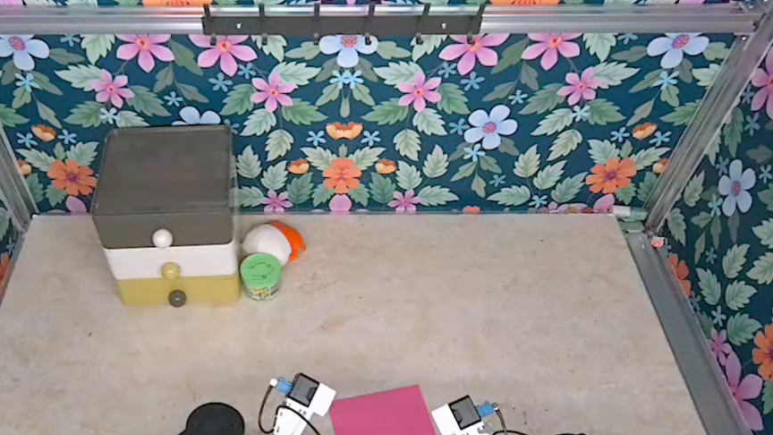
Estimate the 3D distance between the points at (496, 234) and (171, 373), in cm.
63.4
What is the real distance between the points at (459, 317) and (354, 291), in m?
0.18
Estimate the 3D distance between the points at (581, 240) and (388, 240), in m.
0.36
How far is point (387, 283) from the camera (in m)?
1.13
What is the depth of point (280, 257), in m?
1.10
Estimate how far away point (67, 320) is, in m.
1.08
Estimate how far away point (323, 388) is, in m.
0.71
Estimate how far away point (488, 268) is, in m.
1.16
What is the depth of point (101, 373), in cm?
101.7
